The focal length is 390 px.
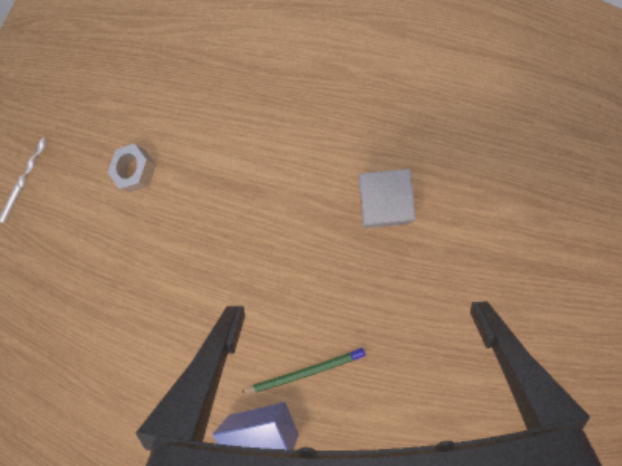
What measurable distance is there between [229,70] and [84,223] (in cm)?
21.4

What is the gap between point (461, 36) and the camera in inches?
12.86

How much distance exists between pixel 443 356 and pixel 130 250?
29.8 centimetres

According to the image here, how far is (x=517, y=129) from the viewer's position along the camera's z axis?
0.316 m

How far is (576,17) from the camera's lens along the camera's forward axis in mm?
312

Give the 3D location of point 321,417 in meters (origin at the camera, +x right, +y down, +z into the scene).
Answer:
(0.007, 0.162, 0.322)

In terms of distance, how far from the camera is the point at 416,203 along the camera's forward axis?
324 millimetres

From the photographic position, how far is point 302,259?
0.332 meters

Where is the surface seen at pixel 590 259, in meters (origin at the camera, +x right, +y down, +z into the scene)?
(0.256, 0.033, 0.301)

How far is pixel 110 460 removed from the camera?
34.2 centimetres

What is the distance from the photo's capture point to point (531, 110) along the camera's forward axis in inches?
12.40

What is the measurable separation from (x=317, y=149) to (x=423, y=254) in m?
0.127

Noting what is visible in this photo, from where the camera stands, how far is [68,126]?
1.214ft

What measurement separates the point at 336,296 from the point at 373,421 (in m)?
0.118
